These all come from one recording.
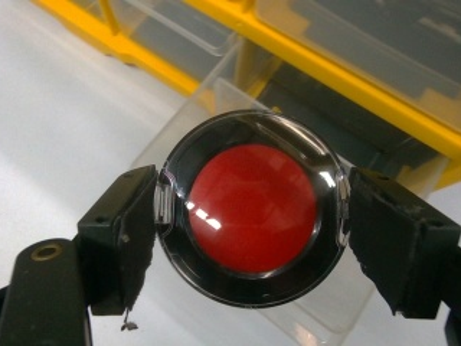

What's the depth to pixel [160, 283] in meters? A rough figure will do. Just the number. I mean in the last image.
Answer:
0.22
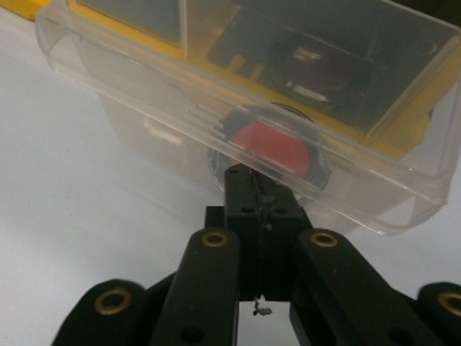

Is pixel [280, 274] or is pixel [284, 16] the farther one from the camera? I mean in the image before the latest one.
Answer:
pixel [284, 16]
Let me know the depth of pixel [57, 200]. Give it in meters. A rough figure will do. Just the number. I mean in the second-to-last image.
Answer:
0.24
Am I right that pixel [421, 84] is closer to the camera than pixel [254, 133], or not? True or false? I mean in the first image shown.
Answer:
False.
